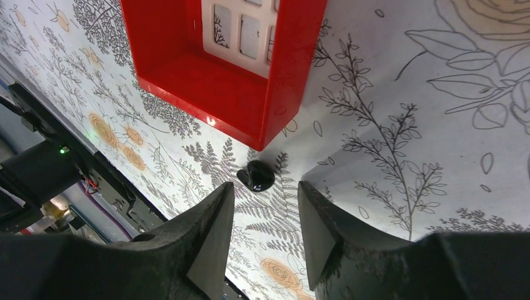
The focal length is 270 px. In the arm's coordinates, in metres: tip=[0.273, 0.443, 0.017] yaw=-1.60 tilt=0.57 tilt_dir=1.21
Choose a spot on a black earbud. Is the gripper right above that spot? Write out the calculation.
Black earbud: at (256, 175)
Spot straight below the gripper: (272, 178)
Gap right in the picture ≈ -0.008 m
Gap up in the picture ≈ 0.002 m
Picture right, in the arm's axes = (cos(yaw), sin(yaw)) = (cos(-1.60), sin(-1.60)) = (-0.029, -1.000)
Picture up, in the arm's axes = (-sin(yaw), cos(yaw)) = (1.000, -0.029)
Move = gap right × picture right + gap up × picture up = -0.008 × (-0.029, -1.000) + 0.002 × (1.000, -0.029) = (0.002, 0.008) m
Goal = tip + move = (0.273, 0.443) + (0.002, 0.008) = (0.275, 0.451) m
Distance to move = √(0.002² + 0.008²) = 0.008 m
Lined up (within 0.02 m)? 0.008 < 0.02, so yes
